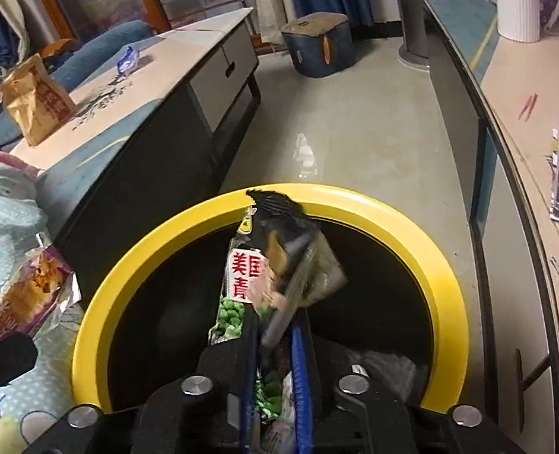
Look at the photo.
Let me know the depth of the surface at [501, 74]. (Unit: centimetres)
49.9 cm.

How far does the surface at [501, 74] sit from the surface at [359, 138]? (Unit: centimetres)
71.0 cm.

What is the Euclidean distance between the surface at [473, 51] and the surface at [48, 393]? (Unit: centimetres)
78.9 cm.

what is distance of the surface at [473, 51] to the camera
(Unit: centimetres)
57.4 cm.

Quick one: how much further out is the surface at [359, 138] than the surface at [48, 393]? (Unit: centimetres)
101.8 cm.

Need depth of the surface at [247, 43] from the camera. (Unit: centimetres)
136.7 cm.

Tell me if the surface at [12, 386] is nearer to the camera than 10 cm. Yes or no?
No.

